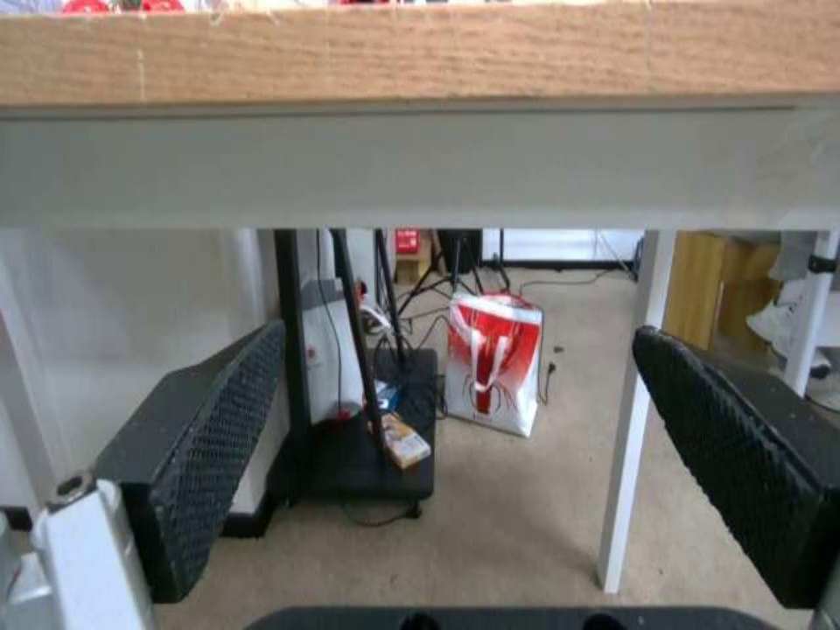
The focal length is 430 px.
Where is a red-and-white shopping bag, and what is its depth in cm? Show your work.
Pixel: (494, 329)
Opposite edges: (447, 361), (538, 366)
Apparent size = √((538 - 447)² + (366 - 361)²) = 91 px
Real size ≈ 28.0 cm
Distance from the camera = focal length × real size / apparent size = 430 × 28.0 / 91 = 132.3 cm
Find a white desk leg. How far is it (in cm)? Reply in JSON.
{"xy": [652, 291], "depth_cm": 69.9}
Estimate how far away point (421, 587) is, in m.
0.888
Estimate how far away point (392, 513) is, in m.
1.063
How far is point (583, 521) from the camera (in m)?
1.031
